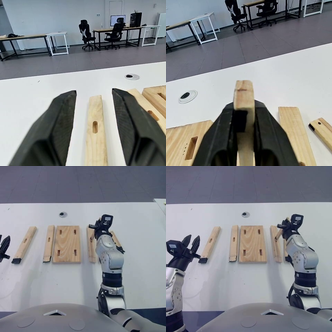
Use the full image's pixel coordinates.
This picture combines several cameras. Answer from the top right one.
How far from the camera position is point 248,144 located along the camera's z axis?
0.072 meters

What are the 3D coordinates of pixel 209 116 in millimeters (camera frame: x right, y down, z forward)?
(-102, 88, 266)

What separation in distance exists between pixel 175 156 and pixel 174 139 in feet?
0.116

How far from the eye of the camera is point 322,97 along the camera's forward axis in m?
0.244

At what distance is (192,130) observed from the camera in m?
0.195

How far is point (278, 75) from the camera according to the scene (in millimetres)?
344

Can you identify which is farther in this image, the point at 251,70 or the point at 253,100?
the point at 251,70

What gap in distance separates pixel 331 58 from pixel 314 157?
1.059 feet

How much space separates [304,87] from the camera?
283 mm

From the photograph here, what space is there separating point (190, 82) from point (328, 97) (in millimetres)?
461

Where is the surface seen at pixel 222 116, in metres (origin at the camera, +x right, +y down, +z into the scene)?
(-0.017, 0.022, 0.066)

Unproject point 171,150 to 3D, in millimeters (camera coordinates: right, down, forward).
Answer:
(-136, 119, 173)

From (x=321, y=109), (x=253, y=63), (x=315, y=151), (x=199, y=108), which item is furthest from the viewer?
(x=253, y=63)

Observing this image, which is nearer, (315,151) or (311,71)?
(315,151)

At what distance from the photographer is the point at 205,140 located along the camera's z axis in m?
0.055

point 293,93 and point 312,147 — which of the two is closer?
point 312,147

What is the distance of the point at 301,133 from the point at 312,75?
0.202 meters

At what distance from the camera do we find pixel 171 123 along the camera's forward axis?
273mm

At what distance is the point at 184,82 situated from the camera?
1.423 feet

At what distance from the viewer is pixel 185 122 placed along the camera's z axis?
266 mm

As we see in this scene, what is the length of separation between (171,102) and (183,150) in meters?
0.241

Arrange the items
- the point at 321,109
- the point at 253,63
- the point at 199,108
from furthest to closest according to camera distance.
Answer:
the point at 253,63, the point at 199,108, the point at 321,109

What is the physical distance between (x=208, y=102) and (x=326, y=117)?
0.979 feet
